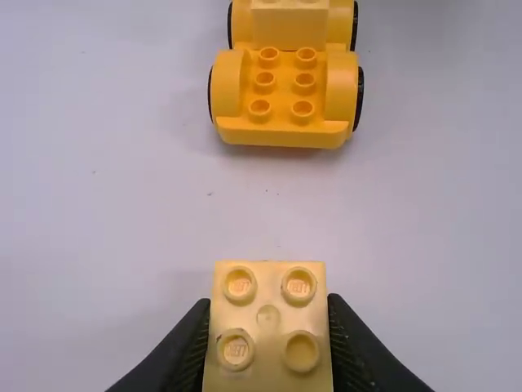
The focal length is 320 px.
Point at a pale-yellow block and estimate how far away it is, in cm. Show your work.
Position in the image: (285, 24)
Edges: (252, 25), (327, 25)
Size in pixels = 327 − 252 = 75 px
Physical size ≈ 3.1 cm
Depth = focal length × physical size ÷ size in pixels = 320 × 3.1 ÷ 75 = 13.2 cm
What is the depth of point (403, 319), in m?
0.10
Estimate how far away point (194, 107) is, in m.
0.16
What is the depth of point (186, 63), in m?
0.17
